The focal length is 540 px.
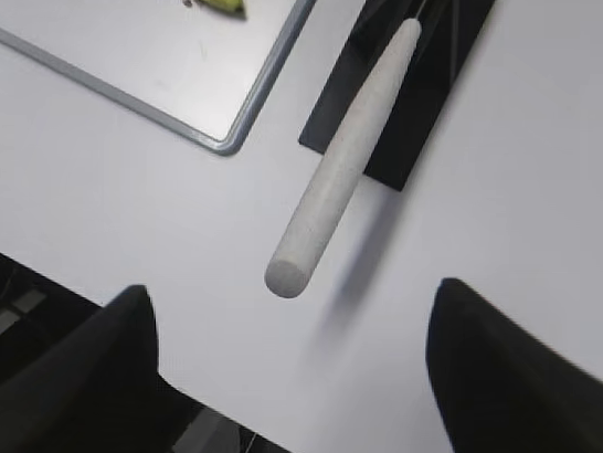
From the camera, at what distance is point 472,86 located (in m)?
0.369

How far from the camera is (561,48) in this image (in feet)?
1.200

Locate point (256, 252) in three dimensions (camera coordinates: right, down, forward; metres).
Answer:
(-0.031, 0.018, 0.374)

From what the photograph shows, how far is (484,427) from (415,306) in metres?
0.277

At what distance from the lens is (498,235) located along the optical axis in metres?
0.366

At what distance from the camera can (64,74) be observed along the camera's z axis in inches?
14.98

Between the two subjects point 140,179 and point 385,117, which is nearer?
point 385,117

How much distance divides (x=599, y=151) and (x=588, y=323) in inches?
4.47

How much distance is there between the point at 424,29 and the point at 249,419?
0.268 meters

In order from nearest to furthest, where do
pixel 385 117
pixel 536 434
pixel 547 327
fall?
pixel 536 434
pixel 385 117
pixel 547 327

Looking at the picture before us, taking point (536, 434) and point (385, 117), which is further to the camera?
point (385, 117)

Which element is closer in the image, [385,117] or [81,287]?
[385,117]

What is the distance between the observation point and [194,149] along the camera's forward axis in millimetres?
377

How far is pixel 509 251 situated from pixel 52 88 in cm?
33.5

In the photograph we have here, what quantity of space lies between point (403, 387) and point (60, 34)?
338 millimetres

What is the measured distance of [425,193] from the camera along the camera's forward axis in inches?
14.54

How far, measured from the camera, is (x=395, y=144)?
368 millimetres

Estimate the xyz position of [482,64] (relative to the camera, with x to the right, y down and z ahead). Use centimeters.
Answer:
(12.3, -11.0, 36.8)

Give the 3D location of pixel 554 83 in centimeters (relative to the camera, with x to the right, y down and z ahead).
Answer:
(17.0, -9.6, 36.5)

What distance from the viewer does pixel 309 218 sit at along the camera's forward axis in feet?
0.726

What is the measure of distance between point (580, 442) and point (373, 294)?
30.3 centimetres

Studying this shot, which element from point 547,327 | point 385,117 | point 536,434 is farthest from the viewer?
point 547,327

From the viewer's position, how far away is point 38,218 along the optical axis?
381 mm
